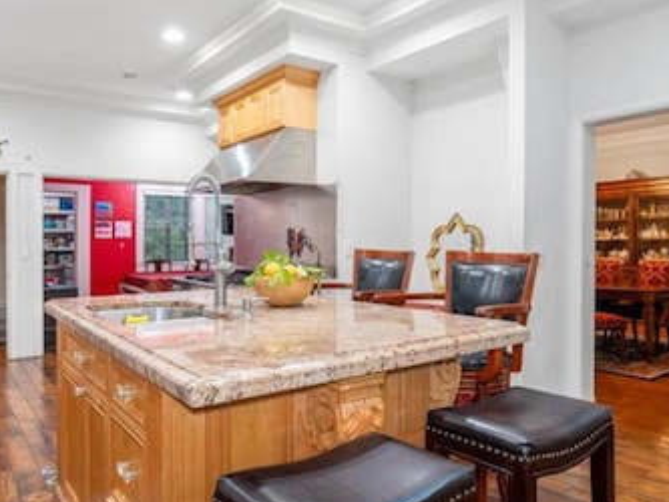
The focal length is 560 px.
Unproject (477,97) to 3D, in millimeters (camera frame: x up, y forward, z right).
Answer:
(1178, 4405, 1079)

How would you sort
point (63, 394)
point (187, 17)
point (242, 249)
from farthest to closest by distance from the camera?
point (242, 249)
point (187, 17)
point (63, 394)

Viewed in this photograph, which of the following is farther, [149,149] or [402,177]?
[149,149]

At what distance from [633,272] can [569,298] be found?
10.5 feet

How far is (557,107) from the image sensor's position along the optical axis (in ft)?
12.3

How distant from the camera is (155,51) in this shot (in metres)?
4.82

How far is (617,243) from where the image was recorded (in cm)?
798

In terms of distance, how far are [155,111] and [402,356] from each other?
5723 millimetres

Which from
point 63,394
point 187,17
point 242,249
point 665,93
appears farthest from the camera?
point 242,249

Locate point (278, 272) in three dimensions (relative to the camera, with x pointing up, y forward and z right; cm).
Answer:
(-8, 226, -23)

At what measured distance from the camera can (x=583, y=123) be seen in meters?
3.76

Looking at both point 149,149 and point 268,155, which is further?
point 149,149

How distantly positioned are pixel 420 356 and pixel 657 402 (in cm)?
351

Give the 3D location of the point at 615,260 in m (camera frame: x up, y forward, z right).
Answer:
(-0.11, 7.13, 3.41)

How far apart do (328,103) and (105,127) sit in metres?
2.96

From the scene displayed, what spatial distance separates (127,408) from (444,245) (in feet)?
11.3

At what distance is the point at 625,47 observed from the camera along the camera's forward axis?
11.8ft

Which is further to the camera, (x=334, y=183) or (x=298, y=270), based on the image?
(x=334, y=183)

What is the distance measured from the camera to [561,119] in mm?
3770

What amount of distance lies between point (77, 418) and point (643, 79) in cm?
357

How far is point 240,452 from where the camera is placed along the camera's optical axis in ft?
4.48

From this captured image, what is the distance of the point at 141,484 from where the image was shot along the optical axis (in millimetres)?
1406

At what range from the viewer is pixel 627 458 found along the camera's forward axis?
123 inches
